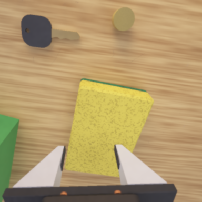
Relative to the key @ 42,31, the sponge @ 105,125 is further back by 0.9 inches.
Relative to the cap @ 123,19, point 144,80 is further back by 1.6 inches.
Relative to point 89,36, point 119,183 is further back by 3.8 inches.
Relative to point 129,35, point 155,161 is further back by 3.0 inches.
